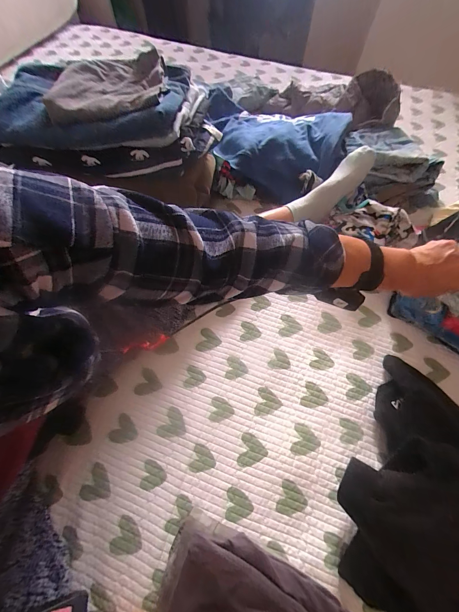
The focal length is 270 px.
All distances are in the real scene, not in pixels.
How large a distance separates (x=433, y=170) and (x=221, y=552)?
3.004 feet

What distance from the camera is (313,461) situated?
18.27 inches

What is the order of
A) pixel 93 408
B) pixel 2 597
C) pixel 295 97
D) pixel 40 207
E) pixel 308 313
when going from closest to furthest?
pixel 40 207, pixel 2 597, pixel 93 408, pixel 308 313, pixel 295 97

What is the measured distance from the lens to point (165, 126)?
46.3cm

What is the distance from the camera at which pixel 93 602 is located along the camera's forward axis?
1.276 feet

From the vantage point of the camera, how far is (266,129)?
2.458 feet

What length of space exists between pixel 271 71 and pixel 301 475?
1.388 metres

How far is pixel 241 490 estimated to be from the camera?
446mm

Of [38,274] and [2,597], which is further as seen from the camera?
[2,597]

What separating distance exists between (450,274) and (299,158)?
0.497 meters

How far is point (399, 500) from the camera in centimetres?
35.6

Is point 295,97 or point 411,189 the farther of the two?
point 295,97

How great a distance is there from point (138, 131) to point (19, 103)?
9.20 inches

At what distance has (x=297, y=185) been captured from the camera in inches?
27.87

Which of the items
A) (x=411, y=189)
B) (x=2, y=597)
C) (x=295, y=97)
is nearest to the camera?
(x=2, y=597)

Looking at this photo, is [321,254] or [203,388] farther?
[203,388]

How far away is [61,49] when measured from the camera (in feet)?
3.454

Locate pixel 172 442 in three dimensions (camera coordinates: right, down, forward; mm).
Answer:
(-102, 244, 481)

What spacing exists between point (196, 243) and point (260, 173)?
56.9cm

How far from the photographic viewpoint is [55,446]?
1.557 ft

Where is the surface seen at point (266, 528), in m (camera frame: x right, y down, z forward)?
(0.058, 0.350, 0.424)

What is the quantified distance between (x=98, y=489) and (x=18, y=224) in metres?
0.472

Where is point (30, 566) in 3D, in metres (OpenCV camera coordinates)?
(-0.279, 0.365, 0.377)
